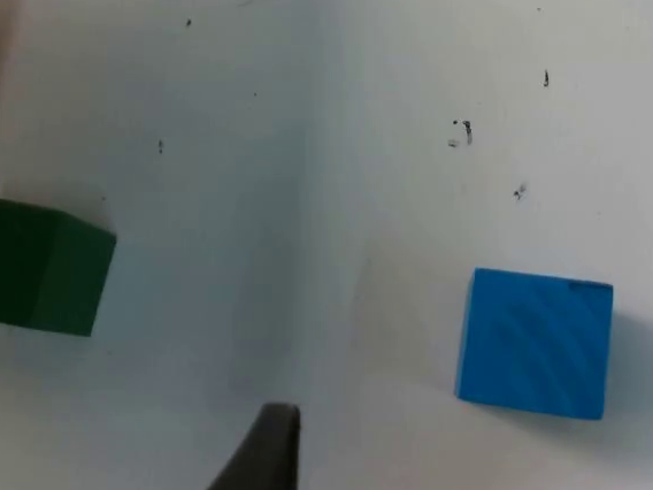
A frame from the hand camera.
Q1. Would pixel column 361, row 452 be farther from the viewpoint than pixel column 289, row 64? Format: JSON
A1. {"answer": false}

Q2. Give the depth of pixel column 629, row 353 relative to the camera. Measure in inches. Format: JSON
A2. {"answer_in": 11.5}

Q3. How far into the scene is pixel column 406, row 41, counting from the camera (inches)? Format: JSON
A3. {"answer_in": 13.3}

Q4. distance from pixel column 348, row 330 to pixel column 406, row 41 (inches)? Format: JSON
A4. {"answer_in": 5.5}

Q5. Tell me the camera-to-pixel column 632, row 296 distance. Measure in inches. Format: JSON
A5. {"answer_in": 11.7}

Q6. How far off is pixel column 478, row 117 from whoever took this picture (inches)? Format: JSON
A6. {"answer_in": 12.8}

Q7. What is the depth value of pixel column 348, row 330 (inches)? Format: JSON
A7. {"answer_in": 12.2}

